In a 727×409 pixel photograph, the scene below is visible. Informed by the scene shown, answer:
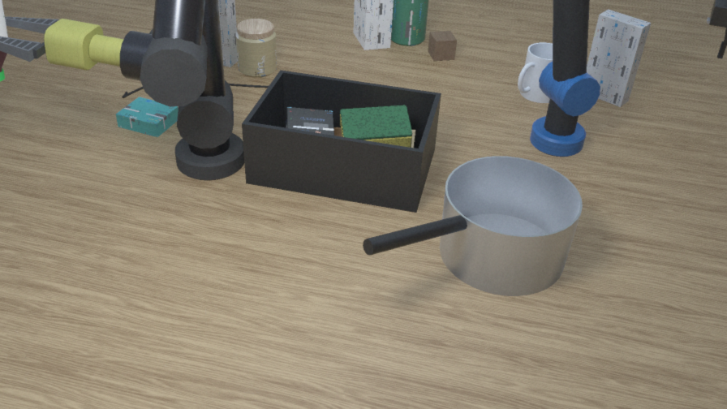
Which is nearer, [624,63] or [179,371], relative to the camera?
[179,371]

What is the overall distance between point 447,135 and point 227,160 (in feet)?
1.41

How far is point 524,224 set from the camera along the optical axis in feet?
3.97

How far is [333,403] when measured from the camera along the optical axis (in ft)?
3.00

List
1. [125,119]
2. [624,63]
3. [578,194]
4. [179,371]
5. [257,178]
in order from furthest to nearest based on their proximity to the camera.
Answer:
[624,63] > [125,119] > [257,178] > [578,194] > [179,371]

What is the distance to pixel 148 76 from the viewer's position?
3.435 ft

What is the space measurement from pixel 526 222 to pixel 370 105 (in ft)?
1.18

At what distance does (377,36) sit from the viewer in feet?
5.59

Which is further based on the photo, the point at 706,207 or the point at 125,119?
the point at 125,119

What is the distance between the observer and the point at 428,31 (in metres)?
1.81

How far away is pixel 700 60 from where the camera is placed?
1.74 meters

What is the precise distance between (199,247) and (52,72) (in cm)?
68.8

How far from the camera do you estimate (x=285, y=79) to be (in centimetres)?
136.1

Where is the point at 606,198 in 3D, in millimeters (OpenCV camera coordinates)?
(422, -11, 1282)

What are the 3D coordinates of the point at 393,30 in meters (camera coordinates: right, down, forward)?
(0.071, -0.408, 1.729)

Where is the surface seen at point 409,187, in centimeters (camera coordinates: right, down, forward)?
(7.5, -2.8, 120.2)

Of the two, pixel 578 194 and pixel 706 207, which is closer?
pixel 578 194

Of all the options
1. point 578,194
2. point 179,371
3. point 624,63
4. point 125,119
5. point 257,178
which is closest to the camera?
point 179,371

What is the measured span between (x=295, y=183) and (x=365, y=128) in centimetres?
15.1

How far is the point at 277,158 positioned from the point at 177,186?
0.18 m

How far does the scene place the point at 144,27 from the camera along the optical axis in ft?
5.81

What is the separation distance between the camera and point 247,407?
90.4 cm

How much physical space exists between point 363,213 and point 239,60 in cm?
54.5
